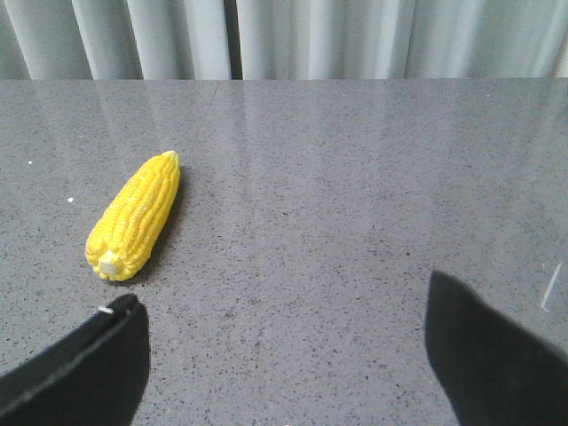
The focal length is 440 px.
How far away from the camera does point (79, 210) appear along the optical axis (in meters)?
0.454

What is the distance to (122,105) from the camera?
2.179 feet

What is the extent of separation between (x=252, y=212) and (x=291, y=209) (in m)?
0.040

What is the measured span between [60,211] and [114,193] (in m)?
0.054

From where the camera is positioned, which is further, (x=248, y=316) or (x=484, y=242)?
(x=484, y=242)

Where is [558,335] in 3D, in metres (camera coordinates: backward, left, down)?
(-0.325, -0.205, 0.098)

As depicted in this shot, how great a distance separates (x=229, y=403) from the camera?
0.287 meters

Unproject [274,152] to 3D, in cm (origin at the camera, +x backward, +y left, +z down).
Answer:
(-54.5, 0.8, -6.3)

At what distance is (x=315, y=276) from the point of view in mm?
375

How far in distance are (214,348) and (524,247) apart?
28.9 cm

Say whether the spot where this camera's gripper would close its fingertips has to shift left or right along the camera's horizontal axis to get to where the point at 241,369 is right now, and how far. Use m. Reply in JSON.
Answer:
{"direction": "left", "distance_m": 0.031}

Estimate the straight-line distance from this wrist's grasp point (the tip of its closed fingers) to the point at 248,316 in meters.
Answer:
0.235

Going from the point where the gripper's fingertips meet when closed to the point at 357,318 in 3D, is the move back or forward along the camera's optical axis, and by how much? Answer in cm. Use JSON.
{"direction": "forward", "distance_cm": 22.3}

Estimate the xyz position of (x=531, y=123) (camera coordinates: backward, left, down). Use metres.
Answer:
(-0.591, -0.335, -0.106)

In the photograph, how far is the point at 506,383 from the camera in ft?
0.265

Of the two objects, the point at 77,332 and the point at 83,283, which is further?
the point at 83,283

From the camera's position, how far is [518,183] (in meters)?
0.481

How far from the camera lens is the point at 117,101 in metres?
0.676

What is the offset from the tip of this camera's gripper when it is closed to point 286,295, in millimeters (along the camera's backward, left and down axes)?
(-242, -1, 44)

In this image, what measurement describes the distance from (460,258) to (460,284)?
30.2 centimetres

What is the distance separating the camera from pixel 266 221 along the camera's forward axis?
0.436 m

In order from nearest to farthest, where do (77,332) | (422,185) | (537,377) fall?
(537,377)
(77,332)
(422,185)

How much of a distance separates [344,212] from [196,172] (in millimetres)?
182

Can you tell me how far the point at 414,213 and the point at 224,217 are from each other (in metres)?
0.193

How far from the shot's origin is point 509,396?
0.079 meters

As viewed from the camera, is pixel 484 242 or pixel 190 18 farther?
pixel 190 18

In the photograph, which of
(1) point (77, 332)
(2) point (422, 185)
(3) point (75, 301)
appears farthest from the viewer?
(2) point (422, 185)
